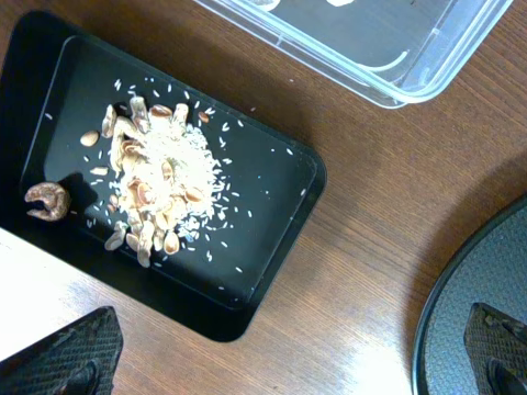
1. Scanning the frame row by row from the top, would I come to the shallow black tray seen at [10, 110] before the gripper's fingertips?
yes
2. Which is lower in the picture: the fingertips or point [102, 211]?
the fingertips
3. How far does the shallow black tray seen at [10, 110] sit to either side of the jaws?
left: 23.9 cm
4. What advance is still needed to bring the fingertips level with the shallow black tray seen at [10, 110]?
22.6 cm
